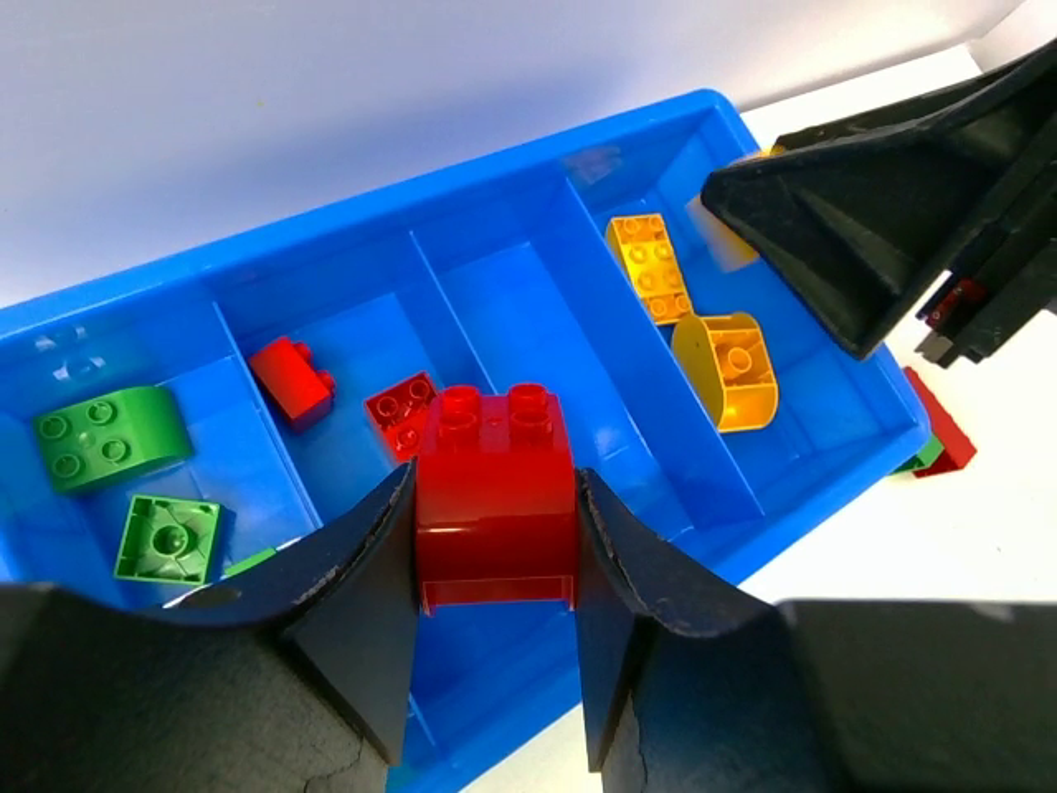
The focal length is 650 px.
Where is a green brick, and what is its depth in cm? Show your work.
Pixel: (108, 438)
Edges: (98, 396), (125, 478)
Size in the image = √((125 − 98)² + (478 − 396)²) = 86 px
Actual size ≈ 3.4 cm
Depth = focal length × actual size ÷ size in the image = 650 × 3.4 ÷ 86 = 25.7 cm
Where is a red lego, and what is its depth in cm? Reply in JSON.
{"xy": [497, 537], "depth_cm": 12.4}
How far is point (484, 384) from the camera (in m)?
0.268
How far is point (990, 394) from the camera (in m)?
0.429
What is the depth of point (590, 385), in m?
0.342
